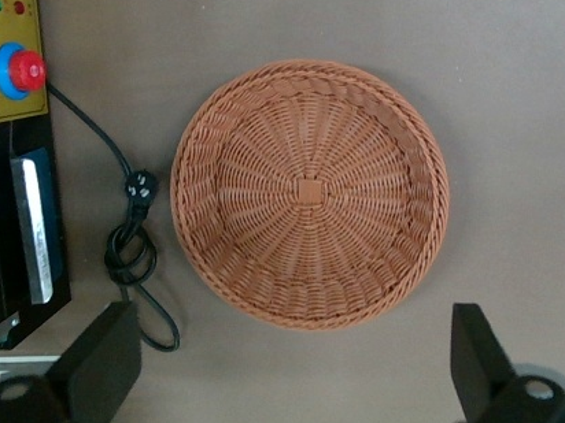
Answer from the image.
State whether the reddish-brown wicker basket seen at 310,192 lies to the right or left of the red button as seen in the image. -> right
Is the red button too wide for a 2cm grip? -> yes
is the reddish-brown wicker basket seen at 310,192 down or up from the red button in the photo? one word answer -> down
